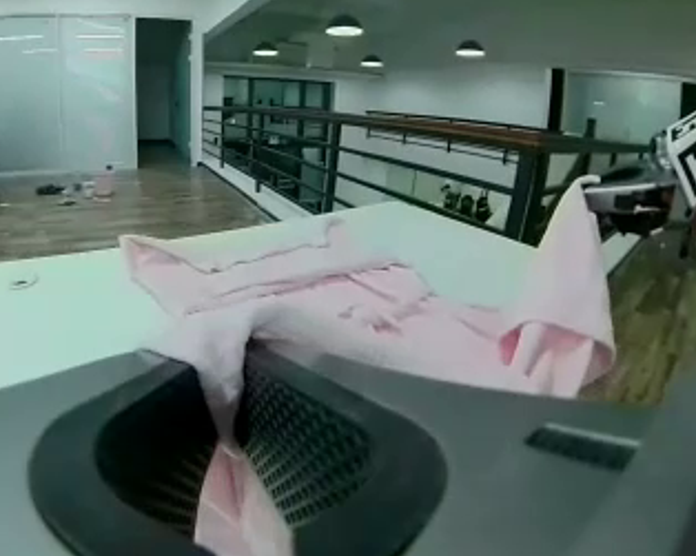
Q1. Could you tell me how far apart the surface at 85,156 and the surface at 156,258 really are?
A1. 4.62 meters

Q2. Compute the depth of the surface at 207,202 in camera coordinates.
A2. 3.07 meters

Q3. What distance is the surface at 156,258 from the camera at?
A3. 0.48 meters

